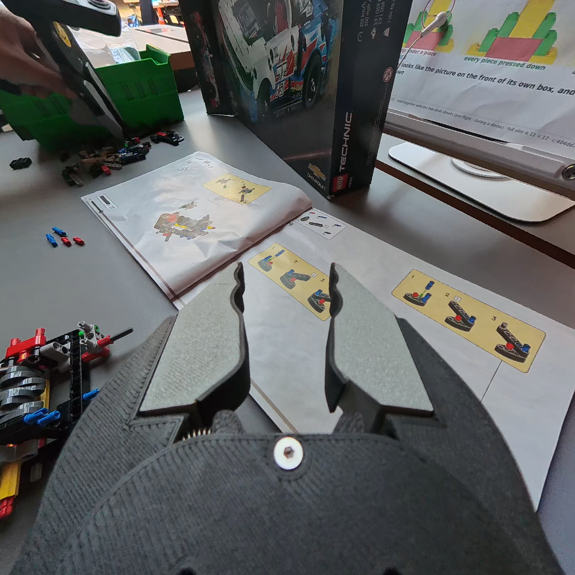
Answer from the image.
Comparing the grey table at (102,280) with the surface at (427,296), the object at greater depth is the grey table at (102,280).
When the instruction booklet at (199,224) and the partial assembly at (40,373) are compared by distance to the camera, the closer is the partial assembly.
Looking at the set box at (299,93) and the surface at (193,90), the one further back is the surface at (193,90).
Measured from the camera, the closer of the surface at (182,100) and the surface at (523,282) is the surface at (523,282).
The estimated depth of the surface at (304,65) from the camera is 0.255 m.
